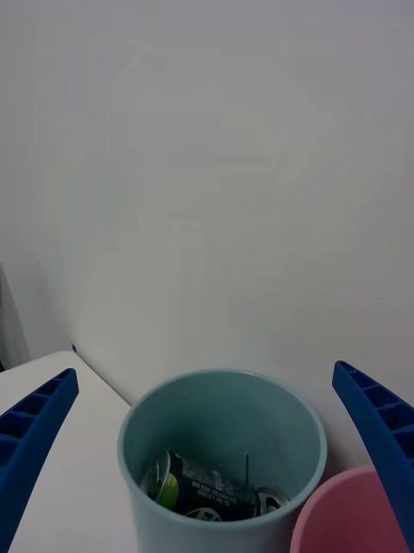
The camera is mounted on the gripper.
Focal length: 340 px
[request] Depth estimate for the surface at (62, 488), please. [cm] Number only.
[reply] 47.2
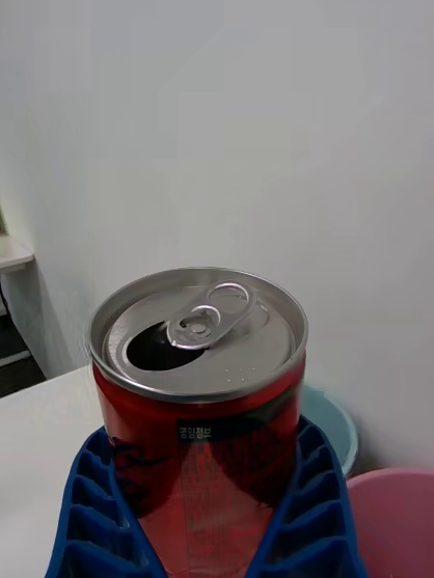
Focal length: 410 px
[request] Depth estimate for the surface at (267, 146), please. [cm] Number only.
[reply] 36.5
